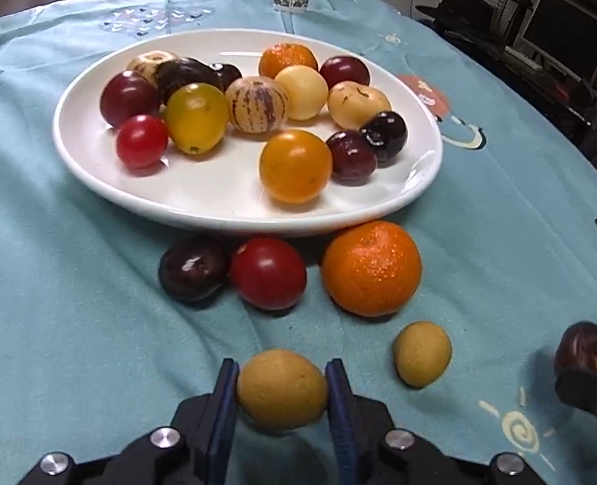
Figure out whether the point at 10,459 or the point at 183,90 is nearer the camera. the point at 10,459
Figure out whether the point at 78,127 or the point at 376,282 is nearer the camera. the point at 376,282
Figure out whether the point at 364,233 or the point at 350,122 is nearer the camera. the point at 364,233
